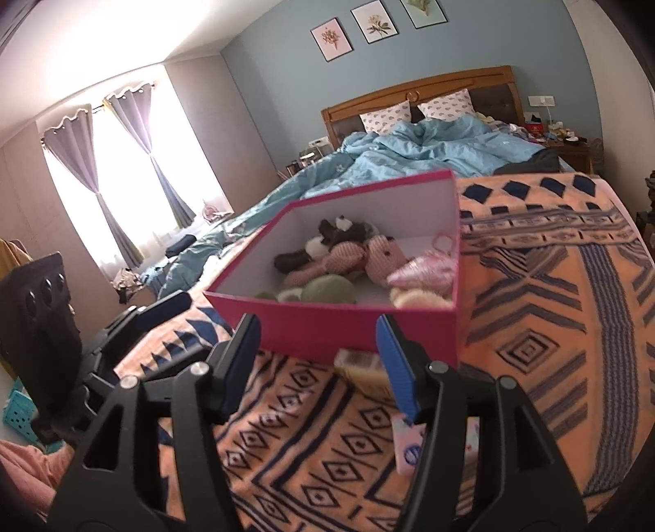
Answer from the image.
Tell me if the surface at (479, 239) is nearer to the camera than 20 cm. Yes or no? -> no
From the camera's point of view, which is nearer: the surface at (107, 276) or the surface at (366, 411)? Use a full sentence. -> For the surface at (107, 276) versus the surface at (366, 411), closer to the camera is the surface at (366, 411).
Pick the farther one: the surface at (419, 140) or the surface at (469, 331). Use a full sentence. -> Ranking the surface at (419, 140) and the surface at (469, 331) by depth, the farther comes out as the surface at (419, 140).
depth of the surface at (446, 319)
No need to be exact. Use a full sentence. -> Measured from the camera, the surface at (446, 319) is 14 cm away.
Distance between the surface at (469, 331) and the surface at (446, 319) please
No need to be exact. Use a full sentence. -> The segment joining the surface at (469, 331) and the surface at (446, 319) has a length of 11 cm.
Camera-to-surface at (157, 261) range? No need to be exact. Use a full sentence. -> The surface at (157, 261) has a depth from the camera of 221 cm.
